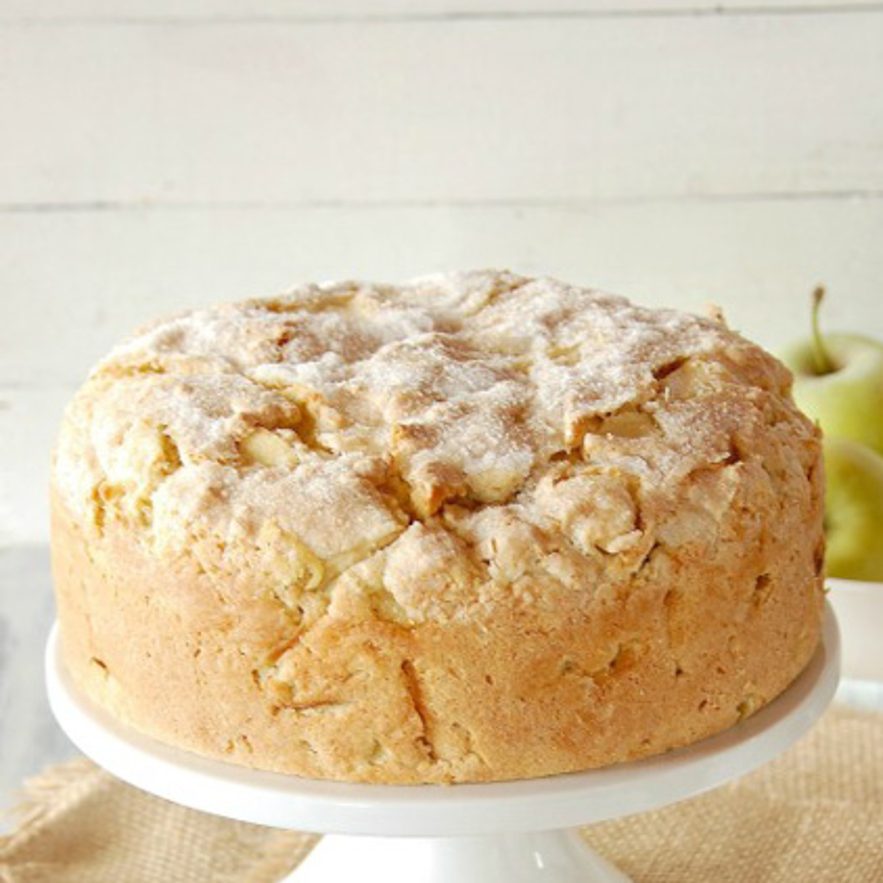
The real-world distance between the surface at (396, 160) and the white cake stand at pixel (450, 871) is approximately 398 mm.
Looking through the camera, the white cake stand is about 855 mm away.
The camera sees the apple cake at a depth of 763 mm.
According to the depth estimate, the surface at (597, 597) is 765 mm from the camera.
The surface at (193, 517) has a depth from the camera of 767 mm.
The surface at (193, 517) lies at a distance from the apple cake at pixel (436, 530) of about 63 mm.
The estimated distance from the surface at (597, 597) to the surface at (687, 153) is 435 mm.
